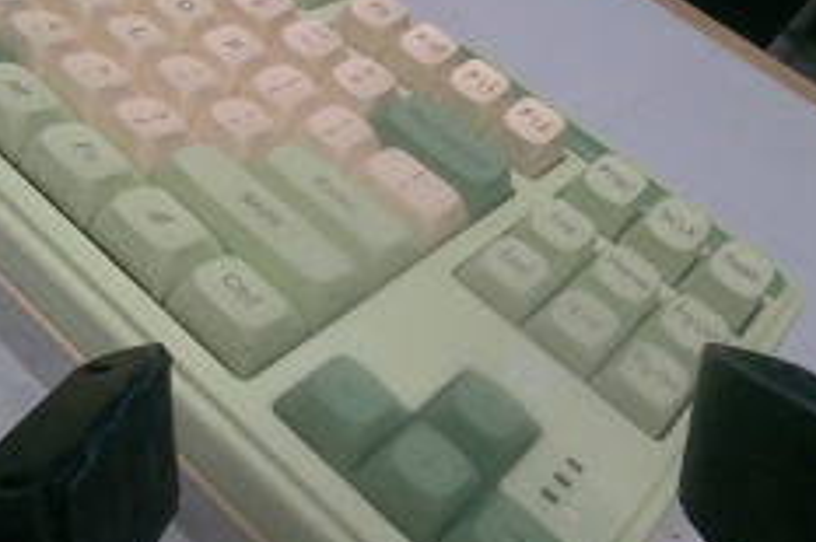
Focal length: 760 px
(1) Does the Ctrl key seen at (225, 302) measure less than 1 centimeter from side to side?
Solution: nope
(2) Need depth of the Ctrl key seen at (225, 302) from the camera.
Solution: about 14.3 centimeters
